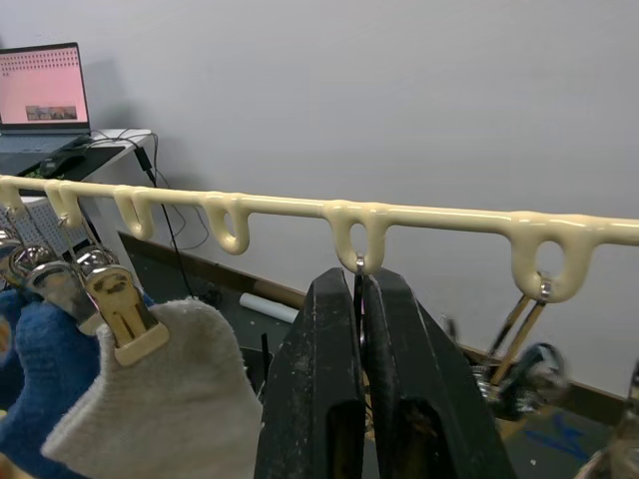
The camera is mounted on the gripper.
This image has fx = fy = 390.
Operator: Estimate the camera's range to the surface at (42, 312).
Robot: about 15.7 cm
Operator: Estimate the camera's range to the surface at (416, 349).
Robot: about 6.8 cm
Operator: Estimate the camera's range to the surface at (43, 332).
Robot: about 15.5 cm
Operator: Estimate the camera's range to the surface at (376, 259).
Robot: about 9.2 cm
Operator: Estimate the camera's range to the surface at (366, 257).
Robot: about 9.3 cm
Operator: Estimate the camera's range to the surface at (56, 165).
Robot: about 90.1 cm
